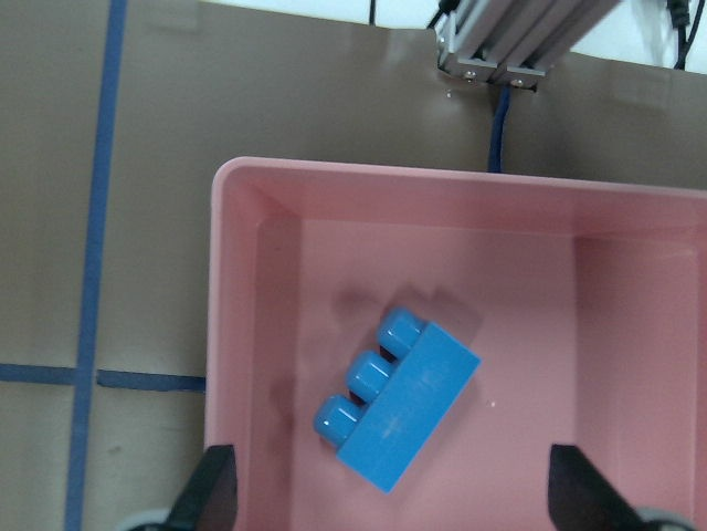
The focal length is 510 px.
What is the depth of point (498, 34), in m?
0.291
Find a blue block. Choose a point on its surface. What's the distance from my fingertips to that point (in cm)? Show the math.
Where the fingertips would meet: at (396, 451), depth ≈ 16.0 cm
Blue block: at (409, 393), depth ≈ 29.3 cm
Ahead = object depth − fingertip depth = 29.3 − 16.0 = 13.3 cm
Right of the fingertips ≈ 1.8 cm
Down from the fingertips ≈ 1.4 cm
Total distance = √(ahead² + right² + down²) = √(13.3² + 1.8² + 1.4²) = 13.5 cm
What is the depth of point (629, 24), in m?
0.437
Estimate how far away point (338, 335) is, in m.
0.323
